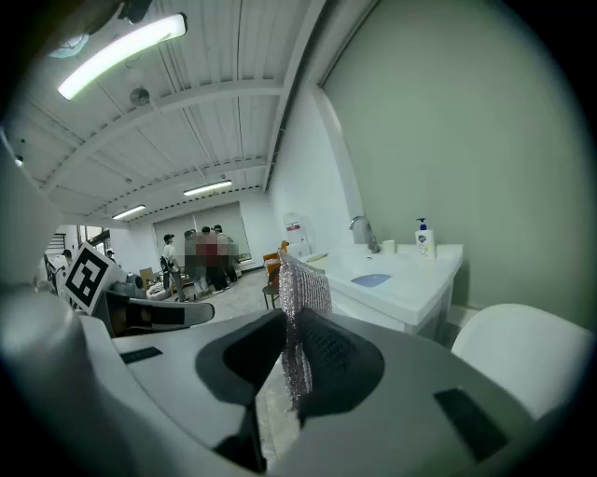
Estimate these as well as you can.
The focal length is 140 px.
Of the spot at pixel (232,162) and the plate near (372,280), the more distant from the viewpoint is the spot at pixel (232,162).
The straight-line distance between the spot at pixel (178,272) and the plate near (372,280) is 3.62 meters.
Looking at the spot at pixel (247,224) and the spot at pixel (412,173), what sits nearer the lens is the spot at pixel (412,173).
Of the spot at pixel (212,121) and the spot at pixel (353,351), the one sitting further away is the spot at pixel (212,121).
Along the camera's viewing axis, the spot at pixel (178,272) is 2.59 meters out.
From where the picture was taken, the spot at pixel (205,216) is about 3.82 meters away.
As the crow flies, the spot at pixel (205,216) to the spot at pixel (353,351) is 4.71 meters.
